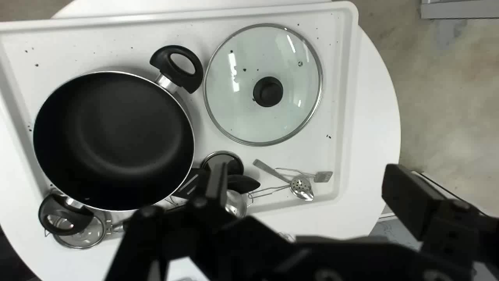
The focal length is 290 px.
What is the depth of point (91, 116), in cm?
54.1
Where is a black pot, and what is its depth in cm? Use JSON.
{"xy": [113, 135], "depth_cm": 56.6}
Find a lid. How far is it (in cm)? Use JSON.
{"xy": [264, 72], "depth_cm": 57.7}
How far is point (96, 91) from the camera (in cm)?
52.6
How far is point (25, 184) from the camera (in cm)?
56.2
